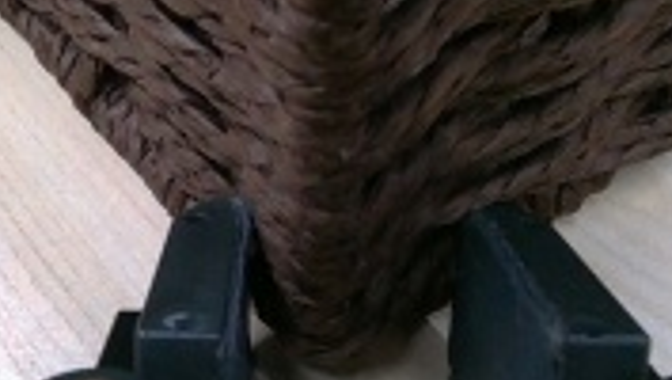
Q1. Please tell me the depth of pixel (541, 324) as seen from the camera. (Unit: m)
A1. Approximately 0.071 m.

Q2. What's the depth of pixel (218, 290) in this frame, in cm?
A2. Approximately 7.4 cm.

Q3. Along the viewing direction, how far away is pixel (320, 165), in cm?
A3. Approximately 6.8 cm.

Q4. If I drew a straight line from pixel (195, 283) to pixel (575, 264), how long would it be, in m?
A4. Approximately 0.036 m.

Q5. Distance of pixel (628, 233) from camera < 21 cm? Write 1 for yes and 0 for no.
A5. 1

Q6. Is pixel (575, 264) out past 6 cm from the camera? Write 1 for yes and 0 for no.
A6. 1

